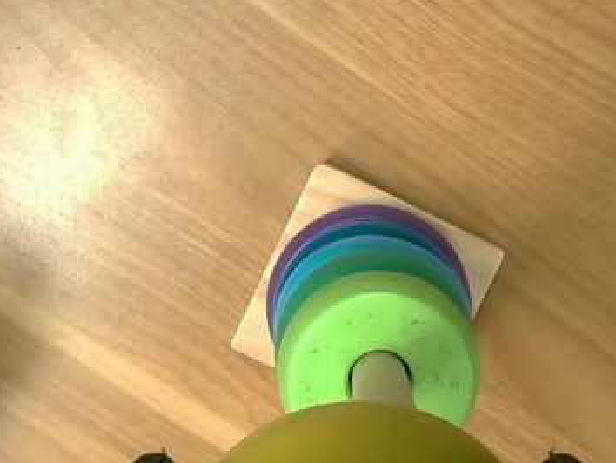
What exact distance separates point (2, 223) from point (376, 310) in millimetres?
191

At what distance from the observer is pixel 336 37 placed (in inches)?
10.90

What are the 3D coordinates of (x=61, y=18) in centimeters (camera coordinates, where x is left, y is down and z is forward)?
(9.9, -8.6, 28.0)

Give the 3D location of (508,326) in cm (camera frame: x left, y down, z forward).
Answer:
(-8.8, 4.1, 28.8)

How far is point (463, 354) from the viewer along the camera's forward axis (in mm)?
171

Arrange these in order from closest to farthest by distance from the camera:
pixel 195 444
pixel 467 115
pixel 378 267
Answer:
pixel 378 267 → pixel 467 115 → pixel 195 444

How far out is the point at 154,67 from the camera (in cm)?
28.1

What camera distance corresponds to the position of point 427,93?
0.912ft

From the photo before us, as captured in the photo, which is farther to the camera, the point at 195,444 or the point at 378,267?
the point at 195,444

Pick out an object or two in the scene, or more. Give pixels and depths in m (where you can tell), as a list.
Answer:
- pale peg (381, 378): 0.158 m
- light green ring (421, 329)

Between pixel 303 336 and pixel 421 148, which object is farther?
pixel 421 148

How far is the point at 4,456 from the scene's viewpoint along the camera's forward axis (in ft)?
0.996

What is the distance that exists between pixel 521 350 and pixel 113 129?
19.7 cm

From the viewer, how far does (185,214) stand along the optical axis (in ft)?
0.945

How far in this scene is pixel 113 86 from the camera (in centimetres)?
28.3

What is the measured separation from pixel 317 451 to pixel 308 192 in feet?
0.612

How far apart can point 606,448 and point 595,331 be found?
0.181 ft

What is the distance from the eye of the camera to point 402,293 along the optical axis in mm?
170
